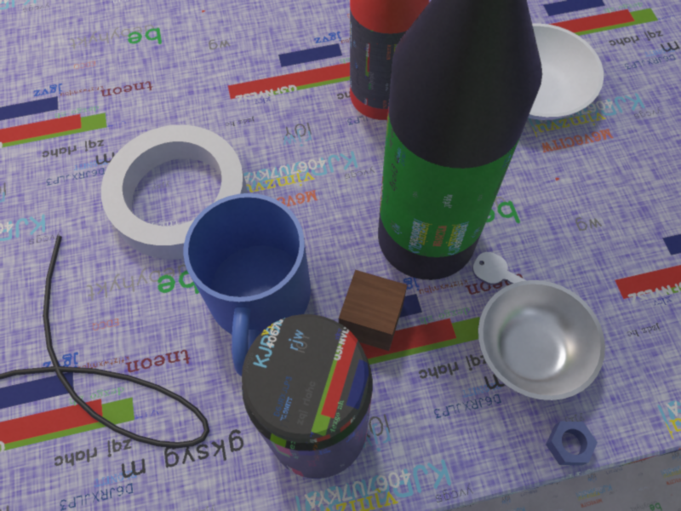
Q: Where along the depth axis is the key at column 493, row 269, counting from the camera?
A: 47.6 centimeters
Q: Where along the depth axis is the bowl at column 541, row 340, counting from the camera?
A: 45.1 centimeters
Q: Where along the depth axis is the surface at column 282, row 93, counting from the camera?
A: 55.4 centimeters
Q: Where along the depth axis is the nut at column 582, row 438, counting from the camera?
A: 41.7 centimeters
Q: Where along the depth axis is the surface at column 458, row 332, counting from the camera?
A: 45.8 centimeters
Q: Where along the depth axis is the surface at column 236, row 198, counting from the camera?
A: 42.1 centimeters
